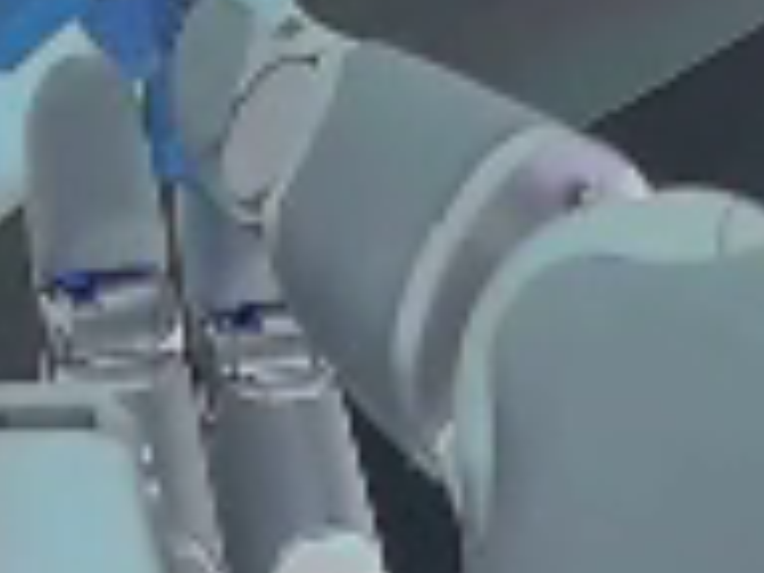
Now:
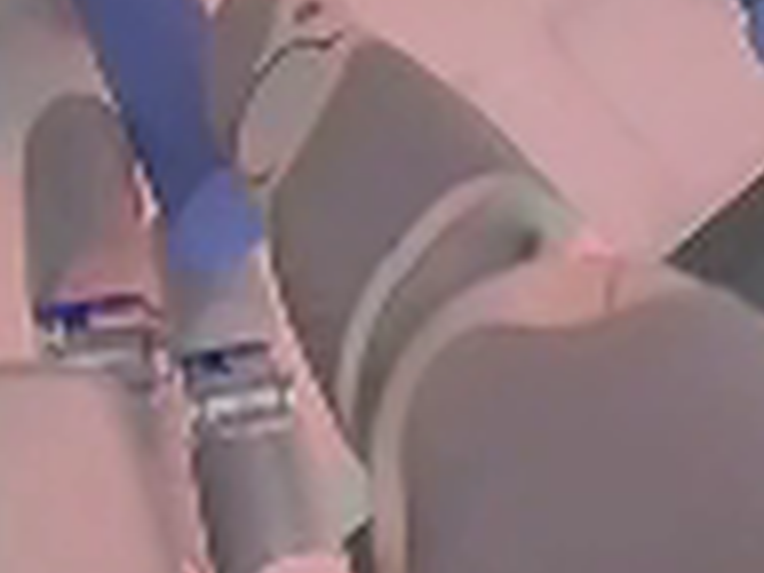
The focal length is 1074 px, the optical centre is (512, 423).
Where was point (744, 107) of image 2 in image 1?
out of view
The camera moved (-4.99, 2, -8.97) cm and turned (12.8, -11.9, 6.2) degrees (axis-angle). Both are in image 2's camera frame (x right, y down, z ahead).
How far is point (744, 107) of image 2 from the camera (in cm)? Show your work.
Same point in image 1: out of view, so can't triangulate
Depth by eye ≈ 30.9 cm
